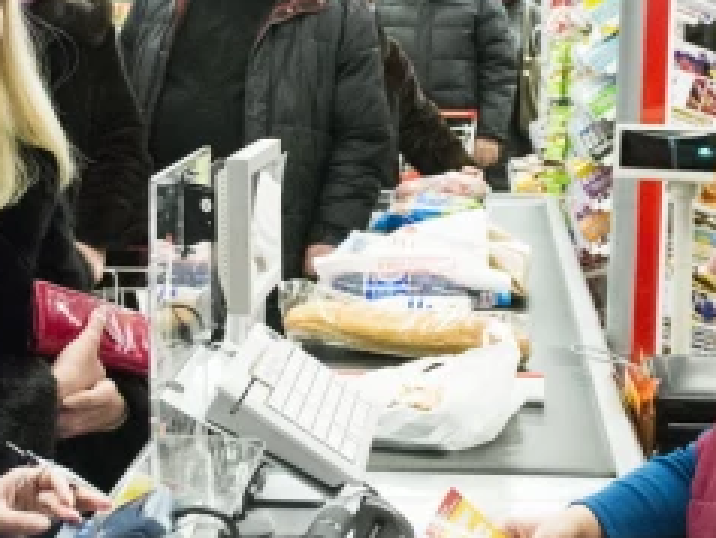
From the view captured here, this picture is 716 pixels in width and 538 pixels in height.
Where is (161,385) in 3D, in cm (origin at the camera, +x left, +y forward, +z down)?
(25, 186, 15)

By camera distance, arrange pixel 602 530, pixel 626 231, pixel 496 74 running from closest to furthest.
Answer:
pixel 602 530
pixel 626 231
pixel 496 74

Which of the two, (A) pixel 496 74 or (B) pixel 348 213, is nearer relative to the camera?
(B) pixel 348 213

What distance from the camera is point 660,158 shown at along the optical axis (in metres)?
2.93

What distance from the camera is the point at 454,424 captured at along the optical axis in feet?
7.71

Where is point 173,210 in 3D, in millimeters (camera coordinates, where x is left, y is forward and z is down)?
(241, 1909, -77)

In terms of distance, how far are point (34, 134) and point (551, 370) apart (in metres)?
1.18

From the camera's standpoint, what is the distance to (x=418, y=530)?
2.02 metres

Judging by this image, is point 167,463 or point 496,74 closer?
point 167,463

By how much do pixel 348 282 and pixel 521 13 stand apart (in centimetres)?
640

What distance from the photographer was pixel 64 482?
1.60 m

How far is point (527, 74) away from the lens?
348 inches

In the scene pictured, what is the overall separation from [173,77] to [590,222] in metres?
1.56

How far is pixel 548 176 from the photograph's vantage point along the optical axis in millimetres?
6570

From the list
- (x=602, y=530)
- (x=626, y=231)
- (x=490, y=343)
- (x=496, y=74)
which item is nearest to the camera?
(x=602, y=530)

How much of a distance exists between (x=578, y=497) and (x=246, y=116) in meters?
2.13

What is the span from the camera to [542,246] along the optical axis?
4238 mm

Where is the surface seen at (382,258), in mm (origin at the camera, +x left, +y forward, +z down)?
(-50, 3085, -22)

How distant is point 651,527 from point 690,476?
0.10 meters

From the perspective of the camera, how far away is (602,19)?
481cm

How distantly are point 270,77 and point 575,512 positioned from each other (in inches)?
89.1

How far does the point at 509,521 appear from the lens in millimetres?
1975

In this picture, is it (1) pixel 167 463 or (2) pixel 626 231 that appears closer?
(1) pixel 167 463
